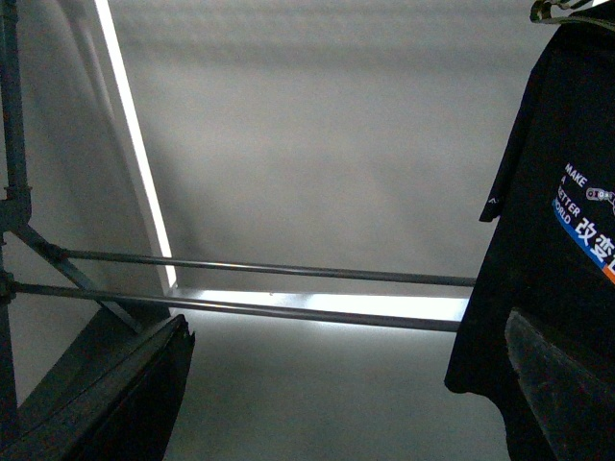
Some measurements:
Input: Which of pixel x=555, y=438 or the shirt at pixel x=548, y=240 is the shorter distance from the camera?
Output: pixel x=555, y=438
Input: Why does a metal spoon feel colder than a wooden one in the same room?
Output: Metal conducts heat away from your hand faster than wood does.
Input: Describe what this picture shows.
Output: A dark garment with printed writing hangs at the right of a metal-bar rack in front of a plain grey background, with two dark gripper fingers at the bottom edges.
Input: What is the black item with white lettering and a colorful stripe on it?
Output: It is a piece of dark clothing, probably a T-shirt, hanging up.
Input: Tell me how far into the scene pixel x=538, y=144 sits, measured from the camera. (Unit: mm) Roughly is fine. Digits only.
Output: 582
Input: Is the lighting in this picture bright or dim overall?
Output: Fairly dim, with bright strips
